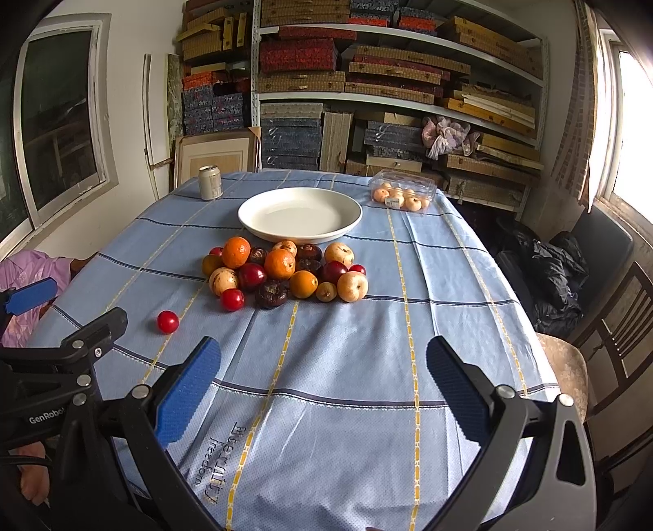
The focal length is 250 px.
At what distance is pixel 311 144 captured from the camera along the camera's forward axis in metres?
1.437

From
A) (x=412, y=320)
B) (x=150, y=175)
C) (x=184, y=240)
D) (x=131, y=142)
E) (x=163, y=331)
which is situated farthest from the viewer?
(x=150, y=175)

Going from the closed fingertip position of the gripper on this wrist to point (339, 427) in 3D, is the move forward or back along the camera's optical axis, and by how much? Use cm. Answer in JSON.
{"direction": "forward", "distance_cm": 7.9}

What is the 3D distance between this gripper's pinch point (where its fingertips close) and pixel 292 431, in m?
0.142

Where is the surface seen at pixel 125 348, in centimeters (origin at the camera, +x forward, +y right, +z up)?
(25.0, -26.8, -10.8)

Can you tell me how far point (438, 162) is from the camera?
132.6 cm

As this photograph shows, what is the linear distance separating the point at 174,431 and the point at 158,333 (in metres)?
0.279

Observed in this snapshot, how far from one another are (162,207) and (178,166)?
117.4 centimetres

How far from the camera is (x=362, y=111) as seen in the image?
1.340 m

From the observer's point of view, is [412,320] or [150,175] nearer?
[412,320]

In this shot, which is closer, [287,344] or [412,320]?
[287,344]

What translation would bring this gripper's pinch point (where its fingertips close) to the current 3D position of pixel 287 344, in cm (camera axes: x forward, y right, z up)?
(16.1, -4.4, -5.4)

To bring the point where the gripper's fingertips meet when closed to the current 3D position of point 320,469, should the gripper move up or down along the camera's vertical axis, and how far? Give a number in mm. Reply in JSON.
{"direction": "down", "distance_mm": 143}

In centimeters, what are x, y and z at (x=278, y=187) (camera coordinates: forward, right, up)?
(70.8, -13.0, 24.1)

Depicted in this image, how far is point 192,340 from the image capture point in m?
0.280

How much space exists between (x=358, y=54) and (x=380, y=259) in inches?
55.18

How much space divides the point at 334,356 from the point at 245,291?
0.535 ft

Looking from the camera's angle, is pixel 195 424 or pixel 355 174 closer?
pixel 195 424

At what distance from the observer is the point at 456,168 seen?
48.26 inches

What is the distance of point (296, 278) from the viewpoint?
34.0 centimetres

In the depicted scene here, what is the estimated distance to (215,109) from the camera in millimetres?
1370

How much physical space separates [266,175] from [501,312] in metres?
0.779

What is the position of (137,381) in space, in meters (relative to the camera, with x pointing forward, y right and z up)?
(0.218, -0.223, -0.135)

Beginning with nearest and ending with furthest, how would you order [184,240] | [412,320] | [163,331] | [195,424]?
[195,424]
[163,331]
[412,320]
[184,240]

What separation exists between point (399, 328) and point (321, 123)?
56.86 inches

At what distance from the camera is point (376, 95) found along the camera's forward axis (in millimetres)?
1171

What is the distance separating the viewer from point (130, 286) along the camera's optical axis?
34.6cm
